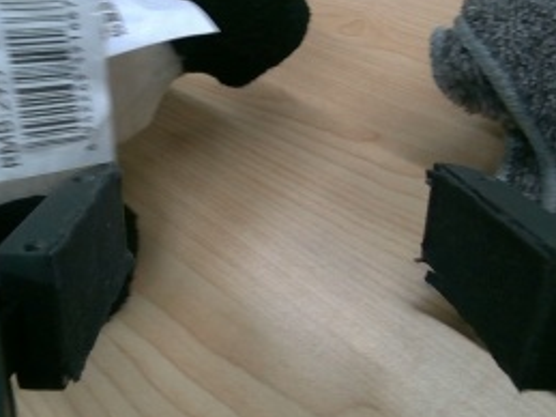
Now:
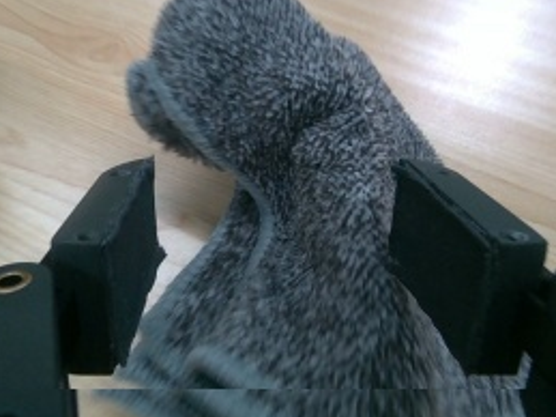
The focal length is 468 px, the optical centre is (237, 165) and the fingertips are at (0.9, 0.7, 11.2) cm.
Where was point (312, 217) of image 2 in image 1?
out of view
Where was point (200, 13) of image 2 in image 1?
out of view
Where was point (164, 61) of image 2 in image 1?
[486, 24]
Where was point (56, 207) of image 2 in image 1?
[335, 155]
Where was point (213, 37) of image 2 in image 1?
[538, 3]
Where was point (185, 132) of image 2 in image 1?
[496, 86]
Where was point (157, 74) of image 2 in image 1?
[474, 35]
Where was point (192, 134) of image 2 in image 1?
[502, 88]
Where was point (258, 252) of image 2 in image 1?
[550, 197]
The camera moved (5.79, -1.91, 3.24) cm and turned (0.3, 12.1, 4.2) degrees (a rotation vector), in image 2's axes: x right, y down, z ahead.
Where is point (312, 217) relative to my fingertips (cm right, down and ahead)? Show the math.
In image 1: out of view, so can't triangulate
Estimated depth ≈ 11.1 cm
Right of the camera = (x − centre x) × depth ÷ focal length = (312 − 237) × 11.1 ÷ 468 = 1.8 cm
Down from the camera = (y − centre y) × depth ÷ focal length = (217 − 165) × 11.1 ÷ 468 = 1.2 cm
From the fingertips = (right, down, depth) − fingertips = (1.8, 1.2, 11.1) − (0.9, 0.7, 11.2) = (0.9, 0.5, -0.1) cm
Would closing now pinch that exact spot? yes
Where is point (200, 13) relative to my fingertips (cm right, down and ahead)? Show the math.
In image 1: out of view, so can't triangulate
Estimated depth ≈ 11.6 cm
Right of the camera = (x − centre x) × depth ÷ focal length = (200 − 237) × 11.6 ÷ 468 = -0.9 cm
Down from the camera = (y − centre y) × depth ÷ focal length = (13 − 165) × 11.6 ÷ 468 = -3.8 cm
From the fingertips = (right, down, depth) − fingertips = (-0.9, -3.8, 11.6) − (0.9, 0.7, 11.2) = (-1.8, -4.5, 0.4) cm
Would closing now pinch that exact spot? no
